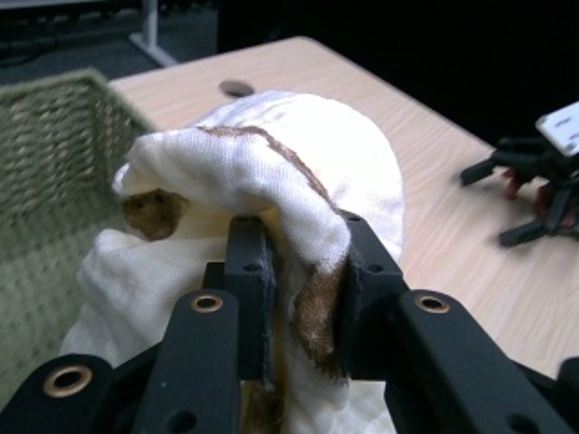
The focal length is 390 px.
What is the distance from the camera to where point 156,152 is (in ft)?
0.343

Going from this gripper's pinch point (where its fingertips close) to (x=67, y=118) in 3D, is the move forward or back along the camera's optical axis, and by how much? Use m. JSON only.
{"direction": "forward", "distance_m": 0.170}

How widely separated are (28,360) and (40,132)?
16.0 centimetres

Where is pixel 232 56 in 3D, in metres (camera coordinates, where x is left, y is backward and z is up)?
(0.087, -0.588, 0.242)

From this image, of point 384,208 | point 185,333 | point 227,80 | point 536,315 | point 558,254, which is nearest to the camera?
point 185,333

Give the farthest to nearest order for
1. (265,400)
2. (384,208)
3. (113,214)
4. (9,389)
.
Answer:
(113,214)
(9,389)
(384,208)
(265,400)

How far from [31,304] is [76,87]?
0.159m

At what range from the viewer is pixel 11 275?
0.897 ft

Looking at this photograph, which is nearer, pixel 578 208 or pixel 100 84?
pixel 100 84

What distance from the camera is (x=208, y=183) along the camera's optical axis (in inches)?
3.94

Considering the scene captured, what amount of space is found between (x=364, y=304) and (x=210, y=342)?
33 millimetres

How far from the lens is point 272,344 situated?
9.3 cm

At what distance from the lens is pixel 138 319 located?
104 millimetres

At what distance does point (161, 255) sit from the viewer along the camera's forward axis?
0.113m

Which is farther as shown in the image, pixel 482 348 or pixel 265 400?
pixel 265 400

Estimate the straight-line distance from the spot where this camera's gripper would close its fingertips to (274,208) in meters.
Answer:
0.023

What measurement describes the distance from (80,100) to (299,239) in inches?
10.52

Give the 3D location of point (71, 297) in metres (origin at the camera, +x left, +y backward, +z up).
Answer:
(0.159, -0.275, -0.059)

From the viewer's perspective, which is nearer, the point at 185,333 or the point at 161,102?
the point at 185,333

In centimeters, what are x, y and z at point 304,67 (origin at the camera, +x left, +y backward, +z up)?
(-2.3, -62.4, 23.6)

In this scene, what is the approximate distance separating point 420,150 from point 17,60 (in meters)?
1.757

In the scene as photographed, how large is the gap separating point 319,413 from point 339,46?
4.923 feet

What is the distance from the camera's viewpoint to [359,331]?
3.15 inches

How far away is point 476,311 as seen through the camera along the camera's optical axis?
1.228ft

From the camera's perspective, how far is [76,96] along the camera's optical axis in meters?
0.278

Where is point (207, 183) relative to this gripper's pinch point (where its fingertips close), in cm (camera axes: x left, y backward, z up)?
(2.3, 1.3, 1.6)

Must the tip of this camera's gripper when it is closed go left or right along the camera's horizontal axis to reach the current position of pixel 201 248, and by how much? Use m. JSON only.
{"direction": "left", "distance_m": 0.027}
